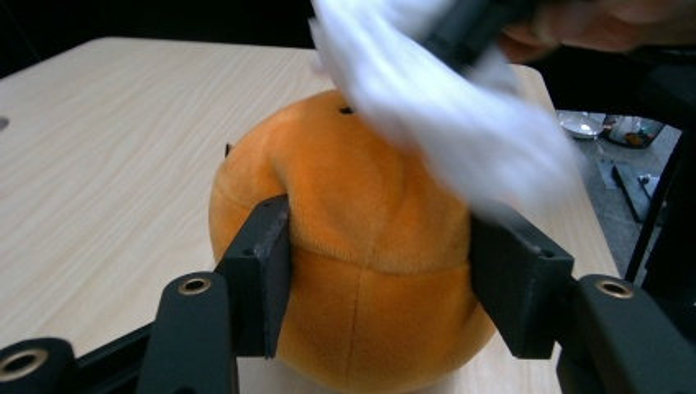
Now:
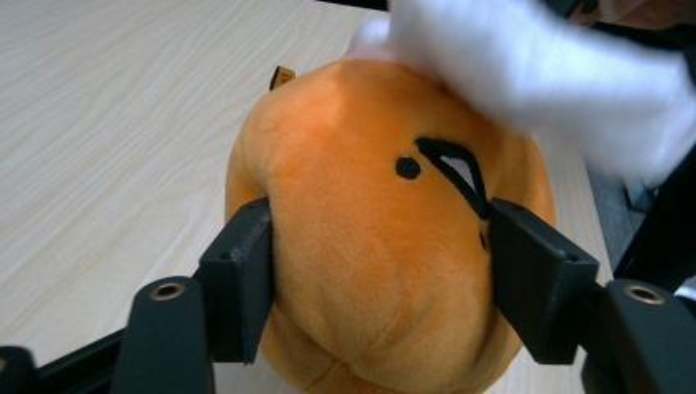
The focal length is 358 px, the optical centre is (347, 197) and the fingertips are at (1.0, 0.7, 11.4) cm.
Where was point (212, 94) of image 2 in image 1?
[219, 143]
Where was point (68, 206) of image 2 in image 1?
[87, 260]
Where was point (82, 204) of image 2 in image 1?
[101, 257]
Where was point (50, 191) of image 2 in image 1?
[70, 246]
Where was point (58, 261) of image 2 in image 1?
[80, 315]
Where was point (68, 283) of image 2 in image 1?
[90, 336]
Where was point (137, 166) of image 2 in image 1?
[151, 217]
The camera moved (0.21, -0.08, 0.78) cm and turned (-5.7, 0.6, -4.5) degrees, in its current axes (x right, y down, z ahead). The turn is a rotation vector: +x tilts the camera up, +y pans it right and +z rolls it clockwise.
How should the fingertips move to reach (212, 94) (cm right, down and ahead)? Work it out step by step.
Same point in image 1: (219, 143)
Lens distortion: small
With the camera's turn undone = (219, 143) rotated by (5.7, -0.6, 4.5) degrees = (218, 95)
Shift in x = 218 − 212 = 6 px, too small to triangulate
Estimated depth ≈ 28.4 cm
Right of the camera = (x − centre x) × depth / focal length = (212 − 347) × 28.4 / 358 = -10.7 cm
Down from the camera = (y − centre y) × depth / focal length = (94 − 197) × 28.4 / 358 = -8.2 cm
From the fingertips = (right, down, depth) − fingertips = (-10.7, -8.2, 28.4) − (1.0, 0.7, 11.4) = (-11.7, -8.9, 17.0) cm
Between the fingers? no
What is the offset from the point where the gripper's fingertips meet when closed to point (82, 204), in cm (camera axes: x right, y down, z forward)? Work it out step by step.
Same point in image 1: (101, 257)
Lens distortion: small
With the camera's turn undone = (101, 257) rotated by (5.7, -0.6, 4.5) degrees = (95, 202)
Shift in x = 95 − 82 = 13 px
Pixels from centre = 95 − 347 = -252 px
Depth = (focal length × move right − pixels from centre × move ahead) / shift = (358 × 0.21 − (-252) × 0.78) / 13 = (75.18 − (-196.56)) / 13 = 271.74 / 13 = 20.9 cm
Right of the camera ≈ -15.7 cm
Down from the camera ≈ 0.4 cm
From the fingertips = (right, down, depth) − fingertips = (-15.7, 0.4, 20.9) − (1.0, 0.7, 11.4) = (-16.7, -0.3, 9.5) cm
Between the fingers? no
